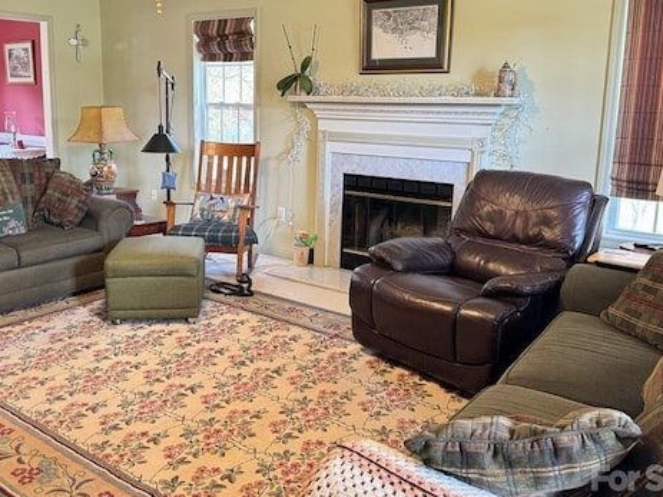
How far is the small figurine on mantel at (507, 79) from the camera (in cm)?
405.5
